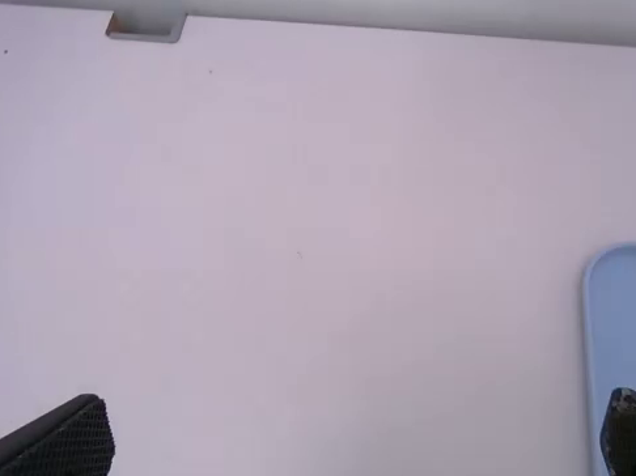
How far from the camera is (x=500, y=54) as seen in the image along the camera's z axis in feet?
1.32

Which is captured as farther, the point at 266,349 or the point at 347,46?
the point at 347,46

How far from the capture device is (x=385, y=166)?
370 mm

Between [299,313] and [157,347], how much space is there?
9.2 centimetres

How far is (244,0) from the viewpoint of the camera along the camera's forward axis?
17.65 inches

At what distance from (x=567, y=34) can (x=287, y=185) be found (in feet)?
0.91

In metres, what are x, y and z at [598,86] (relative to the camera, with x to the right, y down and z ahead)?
(0.219, -0.118, 0.384)

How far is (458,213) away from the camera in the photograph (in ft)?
1.15

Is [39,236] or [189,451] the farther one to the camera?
[39,236]

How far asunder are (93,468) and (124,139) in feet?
1.12

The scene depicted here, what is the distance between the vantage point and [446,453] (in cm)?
29.3

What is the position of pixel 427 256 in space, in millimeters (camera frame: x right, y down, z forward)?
(73, 13, 340)

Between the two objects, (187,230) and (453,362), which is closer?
(453,362)

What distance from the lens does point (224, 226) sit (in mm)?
361

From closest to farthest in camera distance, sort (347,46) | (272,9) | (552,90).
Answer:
(552,90), (347,46), (272,9)

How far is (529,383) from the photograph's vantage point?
0.994 ft

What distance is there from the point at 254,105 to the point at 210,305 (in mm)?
160

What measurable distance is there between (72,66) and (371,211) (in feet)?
0.91

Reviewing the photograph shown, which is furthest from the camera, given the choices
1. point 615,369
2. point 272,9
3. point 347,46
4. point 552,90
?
point 272,9

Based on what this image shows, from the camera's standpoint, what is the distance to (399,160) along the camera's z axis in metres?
0.37

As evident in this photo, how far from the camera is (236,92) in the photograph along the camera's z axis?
16.03 inches

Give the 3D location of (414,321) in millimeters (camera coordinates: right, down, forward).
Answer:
(61, 53, 324)

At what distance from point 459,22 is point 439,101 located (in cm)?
9.5
